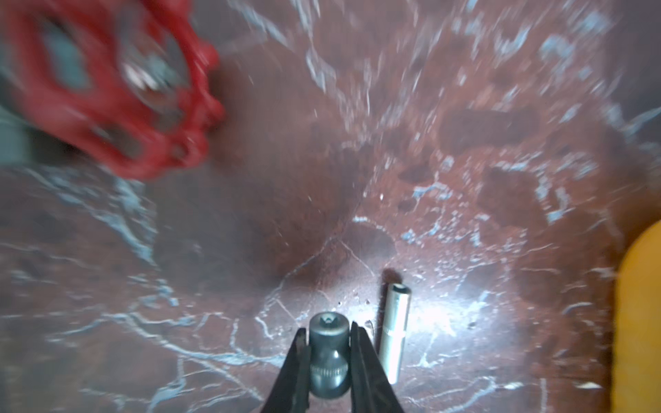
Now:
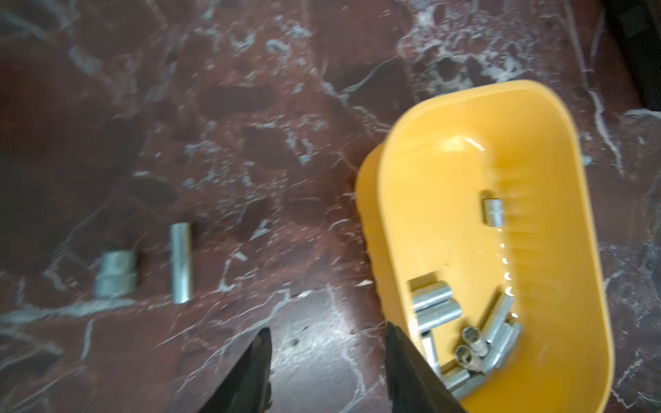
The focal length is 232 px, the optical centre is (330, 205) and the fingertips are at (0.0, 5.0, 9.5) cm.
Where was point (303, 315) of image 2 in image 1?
[505, 408]
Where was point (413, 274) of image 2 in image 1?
out of view
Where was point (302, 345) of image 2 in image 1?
out of view
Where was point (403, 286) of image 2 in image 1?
out of view
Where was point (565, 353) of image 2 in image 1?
out of view
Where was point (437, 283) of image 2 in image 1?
out of view
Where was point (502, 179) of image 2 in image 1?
out of view
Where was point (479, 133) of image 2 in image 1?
out of view
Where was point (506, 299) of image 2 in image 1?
out of view
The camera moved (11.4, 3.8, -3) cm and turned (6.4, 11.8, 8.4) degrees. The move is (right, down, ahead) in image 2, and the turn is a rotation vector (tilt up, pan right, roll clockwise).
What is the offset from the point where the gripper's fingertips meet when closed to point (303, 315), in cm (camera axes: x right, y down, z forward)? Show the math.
Same point in image 1: (505, 408)
Lens distortion: small
Without the rotation = (505, 408) rotated by (-6.4, -11.8, -8.4) degrees = (479, 401)
Disparity in x = 479 - 303 = 176 px
Pixels from centre = 479 - 330 = 149 px
Depth = (focal length * move right - pixels from centre * move ahead) / disparity = (232 * 11.4 - 149 * (-3)) / 176 = (2644.8 - (-447)) / 176 = 3091.8 / 176 = 17.6 cm
Right of the camera ≈ -2.0 cm
Down from the camera ≈ 7.8 cm
Offset = (right, down, depth) - fingertips = (-2.0, 7.8, 17.6) - (0.0, 5.0, 9.5) = (-2.0, 2.8, 8.1) cm
Would the fingertips close on that exact spot? no
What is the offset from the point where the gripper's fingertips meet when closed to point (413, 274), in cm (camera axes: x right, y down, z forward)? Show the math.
Same point in image 1: out of view, so can't triangulate
Estimated depth ≈ 20.1 cm
Right of the camera ≈ 7.2 cm
Down from the camera ≈ 5.5 cm
Offset = (right, down, depth) - fingertips = (7.2, 5.5, 20.1) - (0.0, 5.0, 9.5) = (7.2, 0.5, 10.6) cm
Would the fingertips close on that exact spot? no
